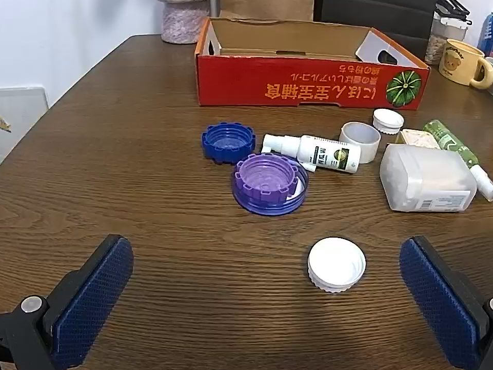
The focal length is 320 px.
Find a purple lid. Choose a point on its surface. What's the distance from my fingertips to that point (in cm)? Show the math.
Where the fingertips would meet: pixel (264, 226), depth ≈ 13.1 cm
Purple lid: pixel (270, 182), depth ≈ 26.4 cm
Forward = object depth - fingertip depth = 26.4 - 13.1 = 13.3 cm
Right of the fingertips ≈ 0.5 cm
Down from the fingertips ≈ -0.3 cm
Total distance = √(forward² + right² + down²) = √(13.3² + 0.5² + (-0.3)²) = 13.3 cm
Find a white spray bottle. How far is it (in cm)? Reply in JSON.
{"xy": [314, 153], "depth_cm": 29.8}
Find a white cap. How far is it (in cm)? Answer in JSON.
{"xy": [337, 264], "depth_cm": 20.1}
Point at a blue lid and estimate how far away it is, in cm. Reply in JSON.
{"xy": [228, 141], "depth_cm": 31.9}
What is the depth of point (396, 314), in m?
0.183
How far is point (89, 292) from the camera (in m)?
0.071
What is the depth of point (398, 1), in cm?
56.3
